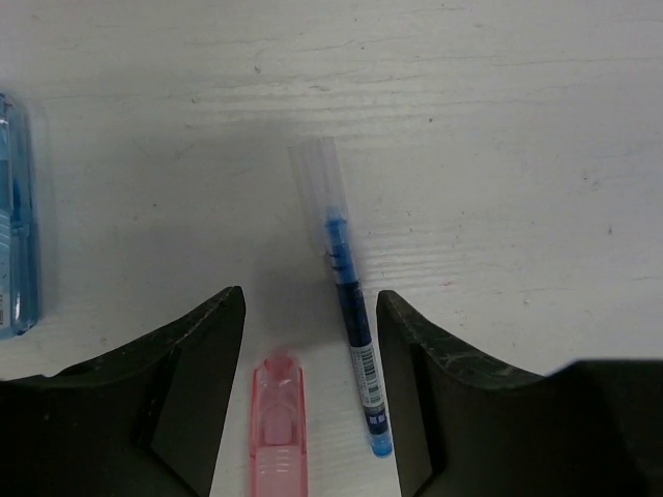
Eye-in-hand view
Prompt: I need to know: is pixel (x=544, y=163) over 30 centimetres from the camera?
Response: nope

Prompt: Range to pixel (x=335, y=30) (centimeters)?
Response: about 14.4 centimetres

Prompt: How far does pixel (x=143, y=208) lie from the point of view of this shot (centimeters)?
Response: about 15.0 centimetres

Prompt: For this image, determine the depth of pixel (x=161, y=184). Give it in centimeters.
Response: about 14.9 centimetres

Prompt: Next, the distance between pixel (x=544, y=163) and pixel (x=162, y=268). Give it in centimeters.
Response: about 15.9 centimetres

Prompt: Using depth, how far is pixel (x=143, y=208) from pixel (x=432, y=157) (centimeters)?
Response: about 11.2 centimetres

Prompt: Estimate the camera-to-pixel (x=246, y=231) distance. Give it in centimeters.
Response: about 15.7 centimetres

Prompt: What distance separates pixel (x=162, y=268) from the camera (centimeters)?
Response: about 15.6 centimetres

